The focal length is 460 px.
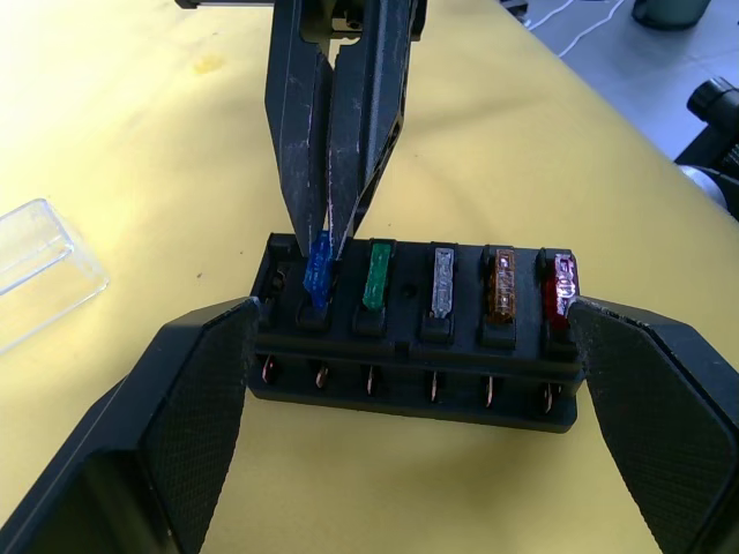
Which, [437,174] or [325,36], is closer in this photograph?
[325,36]

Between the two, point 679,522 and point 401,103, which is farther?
point 401,103

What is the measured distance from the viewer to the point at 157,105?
0.807ft

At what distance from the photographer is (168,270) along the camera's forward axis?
0.567 ft

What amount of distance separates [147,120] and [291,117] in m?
0.163

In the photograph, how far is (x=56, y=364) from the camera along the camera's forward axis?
15.6 centimetres

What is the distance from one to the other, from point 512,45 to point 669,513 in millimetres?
240

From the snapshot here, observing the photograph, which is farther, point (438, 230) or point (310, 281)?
point (438, 230)

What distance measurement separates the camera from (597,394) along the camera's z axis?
88mm

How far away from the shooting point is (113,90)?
0.856 feet

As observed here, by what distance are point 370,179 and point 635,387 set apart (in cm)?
7.2

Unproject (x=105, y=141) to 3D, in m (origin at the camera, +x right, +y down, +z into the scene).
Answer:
(-0.134, -0.070, 0.231)

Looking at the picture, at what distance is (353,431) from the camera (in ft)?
0.434

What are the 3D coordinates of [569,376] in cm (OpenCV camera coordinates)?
(4.9, 2.4, 11.0)

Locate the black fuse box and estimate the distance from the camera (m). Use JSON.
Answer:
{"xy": [416, 360], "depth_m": 0.117}

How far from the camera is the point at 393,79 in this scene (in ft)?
0.361

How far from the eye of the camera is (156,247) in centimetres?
18.1

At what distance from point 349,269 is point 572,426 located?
7.5 cm

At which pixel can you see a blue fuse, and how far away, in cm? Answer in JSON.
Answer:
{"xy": [315, 271], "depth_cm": 11.8}
